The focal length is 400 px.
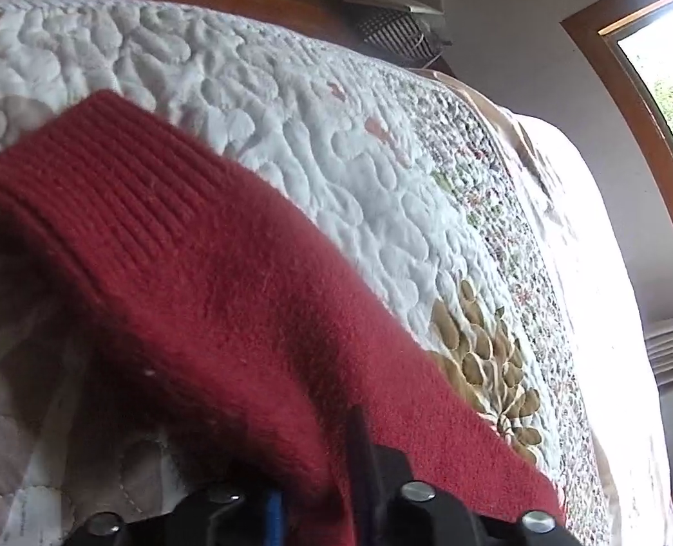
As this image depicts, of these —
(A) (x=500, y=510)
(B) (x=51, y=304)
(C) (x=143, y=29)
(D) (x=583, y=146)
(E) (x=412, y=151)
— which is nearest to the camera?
(B) (x=51, y=304)

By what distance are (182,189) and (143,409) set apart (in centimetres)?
6.6

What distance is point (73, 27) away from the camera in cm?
12.3

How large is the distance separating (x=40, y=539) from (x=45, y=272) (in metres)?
0.069

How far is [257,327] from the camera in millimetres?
115

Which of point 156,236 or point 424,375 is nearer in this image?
point 156,236

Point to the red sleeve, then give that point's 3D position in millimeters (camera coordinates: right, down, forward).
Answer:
[217, 289], at (-34, 4, 110)

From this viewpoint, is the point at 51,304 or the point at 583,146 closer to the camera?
the point at 51,304

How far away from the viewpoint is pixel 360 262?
18.8cm

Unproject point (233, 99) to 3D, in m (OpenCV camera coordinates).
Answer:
(-0.046, -0.080, 0.165)

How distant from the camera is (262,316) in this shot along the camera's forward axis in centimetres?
11.7

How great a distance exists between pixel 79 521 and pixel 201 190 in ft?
0.338

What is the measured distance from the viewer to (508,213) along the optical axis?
0.398 meters

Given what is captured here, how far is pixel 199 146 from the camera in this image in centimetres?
12.3

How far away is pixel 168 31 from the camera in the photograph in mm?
156

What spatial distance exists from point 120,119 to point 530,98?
189.9cm

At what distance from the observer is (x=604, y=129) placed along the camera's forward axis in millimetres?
1387

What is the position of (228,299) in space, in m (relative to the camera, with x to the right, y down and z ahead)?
(-0.031, 0.007, 0.112)
